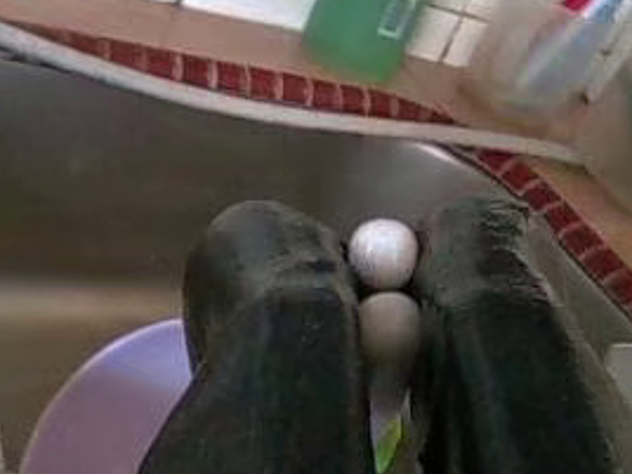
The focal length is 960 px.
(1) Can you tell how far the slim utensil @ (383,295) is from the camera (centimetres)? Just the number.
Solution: 9.8
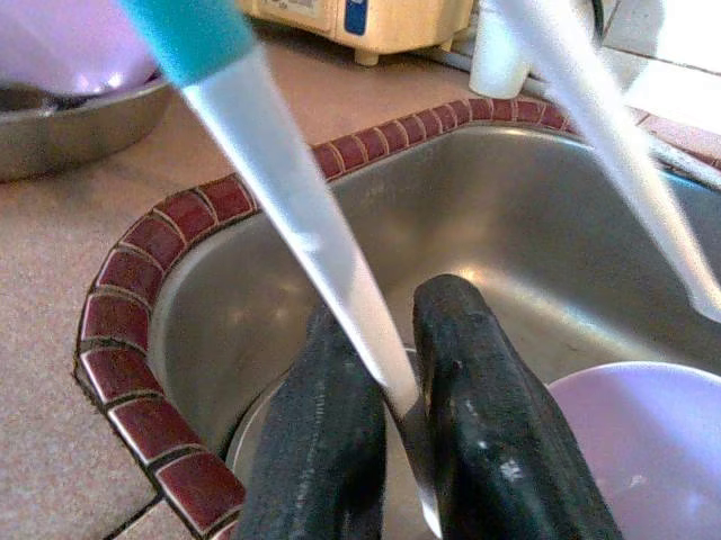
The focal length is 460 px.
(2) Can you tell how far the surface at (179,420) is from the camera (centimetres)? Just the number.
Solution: 11.4
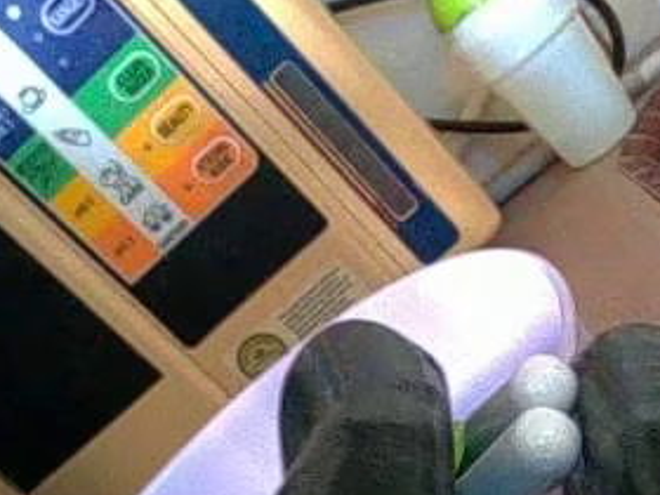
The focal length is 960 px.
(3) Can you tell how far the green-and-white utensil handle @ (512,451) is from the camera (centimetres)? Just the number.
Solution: 9.2
